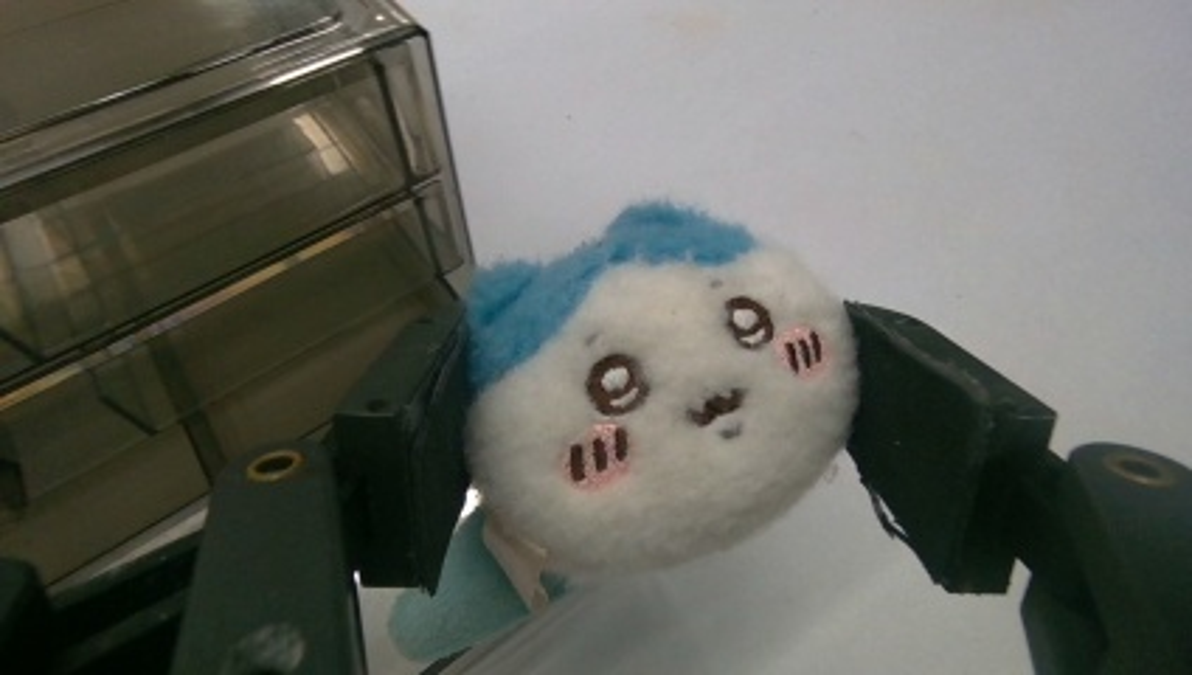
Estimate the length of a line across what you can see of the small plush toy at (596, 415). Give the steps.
True size: about 4.5 cm
Edge pixels: (538, 265), (655, 567)
Size in the image = sqrt((655 - 538)^2 + (567 - 265)^2) = 324 px
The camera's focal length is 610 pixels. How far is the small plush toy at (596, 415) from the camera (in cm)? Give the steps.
Distance from the camera = focal length * true size / size in the image = 610 * 4.5 / 324 = 8.5 cm
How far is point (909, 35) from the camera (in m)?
0.292
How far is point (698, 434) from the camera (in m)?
0.080
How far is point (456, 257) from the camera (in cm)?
15.4
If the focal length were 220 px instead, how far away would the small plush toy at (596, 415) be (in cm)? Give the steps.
Distance from the camera = focal length * true size / size in the image = 220 * 4.5 / 324 = 3.1 cm
